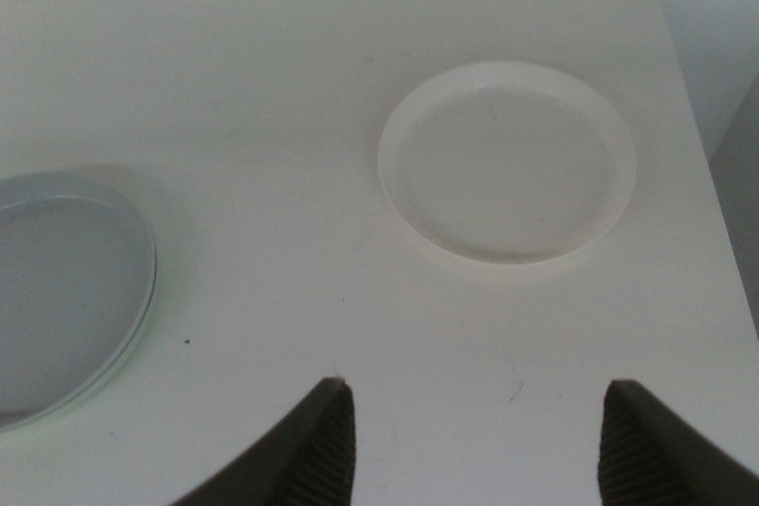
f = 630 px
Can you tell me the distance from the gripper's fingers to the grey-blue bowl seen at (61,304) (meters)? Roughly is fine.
The gap is 0.41 m.
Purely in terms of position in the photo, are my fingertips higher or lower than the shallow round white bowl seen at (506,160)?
In the photo, the fingertips appear lower than the shallow round white bowl seen at (506,160).
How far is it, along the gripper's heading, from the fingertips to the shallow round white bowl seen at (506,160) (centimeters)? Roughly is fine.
The shallow round white bowl seen at (506,160): 37 cm.
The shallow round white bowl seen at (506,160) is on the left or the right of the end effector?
right
